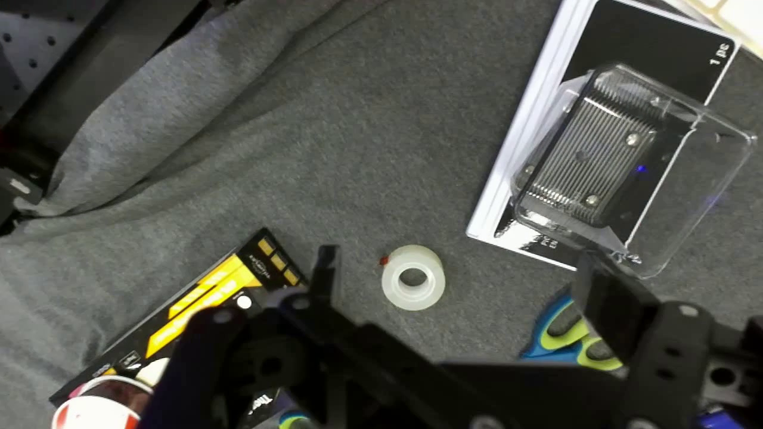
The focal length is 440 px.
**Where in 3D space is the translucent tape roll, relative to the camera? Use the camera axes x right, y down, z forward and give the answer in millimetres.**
(27, 73, 381)

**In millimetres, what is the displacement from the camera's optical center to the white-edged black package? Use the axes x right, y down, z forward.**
(190, -123, 310)

